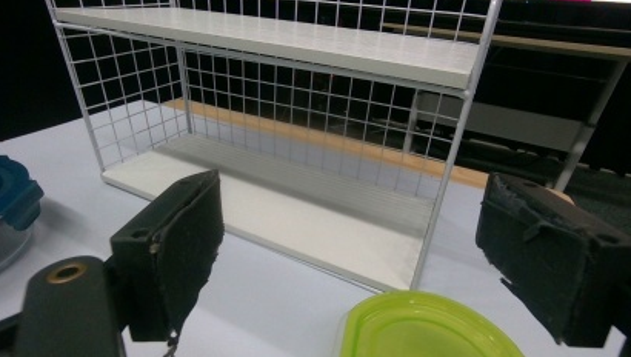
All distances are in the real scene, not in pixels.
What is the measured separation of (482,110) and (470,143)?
0.424 metres

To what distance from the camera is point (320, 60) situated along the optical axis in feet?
0.743

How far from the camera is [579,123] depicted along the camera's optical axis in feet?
4.833

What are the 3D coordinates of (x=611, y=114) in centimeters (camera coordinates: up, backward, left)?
(32.5, -168.5, -150.8)

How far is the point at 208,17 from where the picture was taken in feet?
1.196

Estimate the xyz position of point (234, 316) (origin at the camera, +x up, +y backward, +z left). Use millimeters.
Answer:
(-112, -270, 65)

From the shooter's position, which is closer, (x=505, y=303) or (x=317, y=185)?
(x=505, y=303)

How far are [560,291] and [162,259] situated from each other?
0.081m

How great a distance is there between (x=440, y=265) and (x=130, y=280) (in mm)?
314

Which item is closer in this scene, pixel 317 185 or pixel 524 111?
pixel 317 185

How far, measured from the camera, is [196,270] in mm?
78

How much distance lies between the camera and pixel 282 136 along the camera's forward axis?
579 millimetres

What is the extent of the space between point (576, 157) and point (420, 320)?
171.7cm

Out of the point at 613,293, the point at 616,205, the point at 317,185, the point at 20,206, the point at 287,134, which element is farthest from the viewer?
the point at 616,205

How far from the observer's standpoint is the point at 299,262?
32.4 cm

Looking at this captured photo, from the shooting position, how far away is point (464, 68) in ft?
0.663

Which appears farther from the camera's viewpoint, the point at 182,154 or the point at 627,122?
the point at 627,122

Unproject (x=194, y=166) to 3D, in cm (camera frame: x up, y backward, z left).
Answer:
(1.5, -44.6, 16.1)

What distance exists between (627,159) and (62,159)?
2.381 metres

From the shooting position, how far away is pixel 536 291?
7.6 centimetres

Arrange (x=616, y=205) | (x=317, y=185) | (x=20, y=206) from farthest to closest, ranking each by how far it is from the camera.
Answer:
(x=616, y=205)
(x=317, y=185)
(x=20, y=206)

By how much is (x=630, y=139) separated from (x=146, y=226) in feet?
7.672

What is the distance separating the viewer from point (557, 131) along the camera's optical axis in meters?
1.524
